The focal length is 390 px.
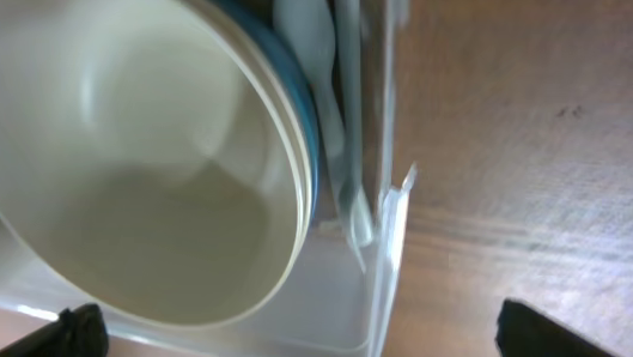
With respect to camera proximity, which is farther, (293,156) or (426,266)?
(426,266)

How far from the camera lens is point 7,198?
0.628 feet

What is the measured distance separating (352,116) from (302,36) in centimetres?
5.2

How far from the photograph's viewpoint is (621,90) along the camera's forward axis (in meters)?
0.188

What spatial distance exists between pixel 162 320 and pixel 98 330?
11.4 cm

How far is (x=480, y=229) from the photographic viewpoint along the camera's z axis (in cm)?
23.7

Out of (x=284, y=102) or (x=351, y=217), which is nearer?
(x=284, y=102)

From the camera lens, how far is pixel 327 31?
19.8 centimetres

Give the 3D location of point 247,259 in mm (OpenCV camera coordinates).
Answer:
(-36, 42, 201)

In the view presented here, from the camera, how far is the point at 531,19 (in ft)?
0.600

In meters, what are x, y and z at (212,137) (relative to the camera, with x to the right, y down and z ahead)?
(-0.060, -0.024, 0.219)

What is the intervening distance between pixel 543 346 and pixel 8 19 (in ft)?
0.696

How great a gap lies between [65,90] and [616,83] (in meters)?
0.274

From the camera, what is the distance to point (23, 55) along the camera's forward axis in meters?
0.171

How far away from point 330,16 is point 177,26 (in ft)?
0.249

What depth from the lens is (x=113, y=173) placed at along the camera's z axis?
0.775 feet

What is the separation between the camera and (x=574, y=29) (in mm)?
181

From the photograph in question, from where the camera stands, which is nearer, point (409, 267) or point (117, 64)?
point (117, 64)

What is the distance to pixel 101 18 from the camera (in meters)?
0.173

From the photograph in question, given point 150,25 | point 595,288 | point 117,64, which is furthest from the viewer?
point 595,288

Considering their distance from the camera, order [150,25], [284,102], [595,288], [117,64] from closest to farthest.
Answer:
[284,102], [150,25], [117,64], [595,288]

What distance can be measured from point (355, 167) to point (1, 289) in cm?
21.3

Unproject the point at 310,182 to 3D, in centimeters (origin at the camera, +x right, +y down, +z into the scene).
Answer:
(-0.3, 0.2, 15.9)
